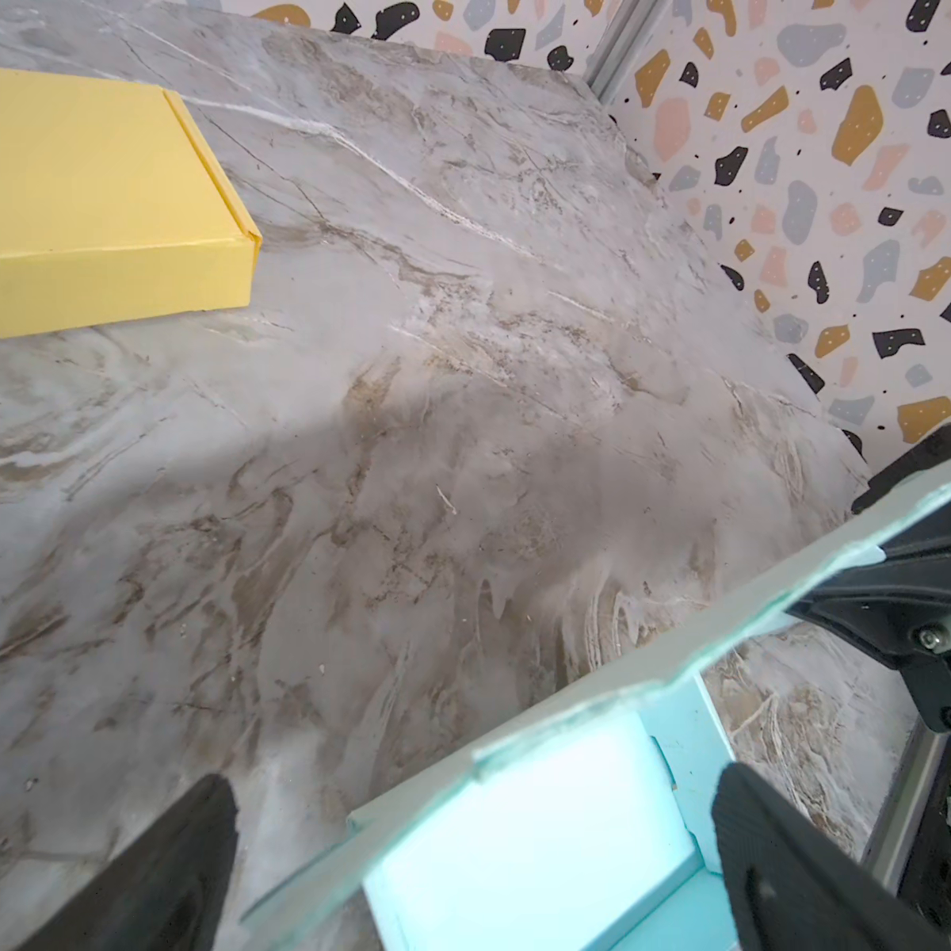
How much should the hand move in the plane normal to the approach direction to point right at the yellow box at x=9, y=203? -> left by 18.5 cm, then up by 9.1 cm
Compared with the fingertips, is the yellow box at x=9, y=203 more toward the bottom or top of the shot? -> top
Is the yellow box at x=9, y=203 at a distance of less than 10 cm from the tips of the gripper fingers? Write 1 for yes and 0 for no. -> 0
